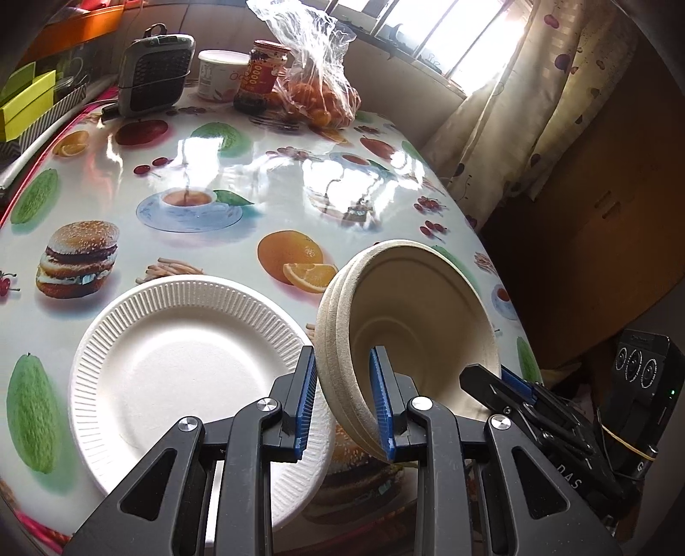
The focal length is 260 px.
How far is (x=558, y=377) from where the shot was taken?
2.374ft

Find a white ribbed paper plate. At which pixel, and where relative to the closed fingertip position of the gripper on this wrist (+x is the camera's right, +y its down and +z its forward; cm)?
(184, 372), offset (-9.8, 1.9, 0.8)

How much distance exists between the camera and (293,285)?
0.23 meters

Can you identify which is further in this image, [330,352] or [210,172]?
[210,172]

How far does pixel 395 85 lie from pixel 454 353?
74.7cm

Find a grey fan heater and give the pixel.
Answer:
[154, 72]

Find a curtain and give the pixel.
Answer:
(534, 86)

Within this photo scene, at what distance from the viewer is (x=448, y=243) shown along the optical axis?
0.38 meters

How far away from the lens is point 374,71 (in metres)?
0.53

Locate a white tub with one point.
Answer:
(218, 74)

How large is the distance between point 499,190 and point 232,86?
656 mm

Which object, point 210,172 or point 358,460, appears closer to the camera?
point 358,460

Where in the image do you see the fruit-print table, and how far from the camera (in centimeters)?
[256, 170], 28.4 centimeters

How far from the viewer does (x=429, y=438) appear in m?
0.06

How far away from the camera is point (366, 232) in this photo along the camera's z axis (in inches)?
12.14

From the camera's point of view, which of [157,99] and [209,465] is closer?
[209,465]

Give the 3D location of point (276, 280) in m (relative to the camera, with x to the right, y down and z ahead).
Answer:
(-0.054, -0.006, 0.219)

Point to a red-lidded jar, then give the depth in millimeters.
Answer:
(263, 72), 302 millimeters

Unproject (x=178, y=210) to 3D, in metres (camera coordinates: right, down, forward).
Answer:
(-0.154, -0.073, 0.209)

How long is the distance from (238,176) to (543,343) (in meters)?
1.08

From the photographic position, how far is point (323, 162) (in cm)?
35.9

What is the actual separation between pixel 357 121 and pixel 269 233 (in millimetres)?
466

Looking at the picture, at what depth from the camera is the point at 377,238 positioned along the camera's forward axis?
31.1 centimetres
